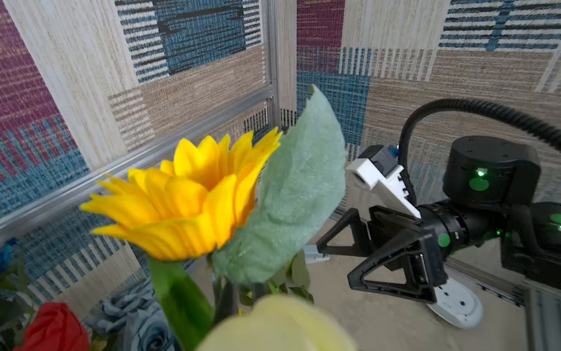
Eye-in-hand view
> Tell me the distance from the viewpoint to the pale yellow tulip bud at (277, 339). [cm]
6.8
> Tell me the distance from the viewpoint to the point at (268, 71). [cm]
74.1
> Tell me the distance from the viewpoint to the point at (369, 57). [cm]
57.9
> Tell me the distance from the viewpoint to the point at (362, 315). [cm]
60.5
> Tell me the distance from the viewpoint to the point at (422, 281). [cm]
26.0
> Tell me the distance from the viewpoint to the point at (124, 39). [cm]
38.3
